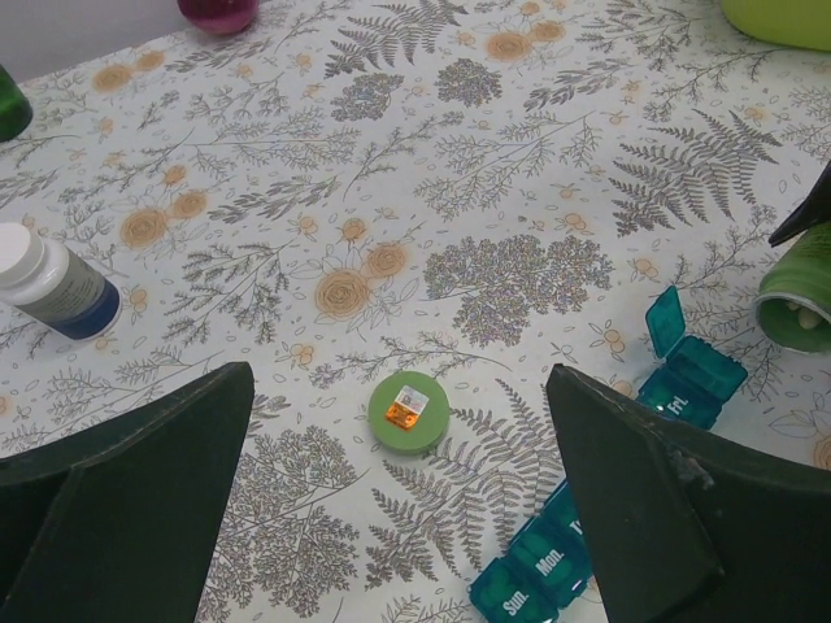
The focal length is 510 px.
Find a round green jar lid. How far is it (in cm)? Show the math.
Pixel: (429, 431)
Opposite edges: (409, 371), (409, 453)
Size in the image = 453 − 371 = 82 px
Physical size ≈ 5.0 cm
Depth = focal length × physical size / size in the image = 510 × 5.0 / 82 = 31.1 cm
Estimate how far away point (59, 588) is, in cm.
6.9
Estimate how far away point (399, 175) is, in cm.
40.9
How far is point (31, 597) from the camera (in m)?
0.07
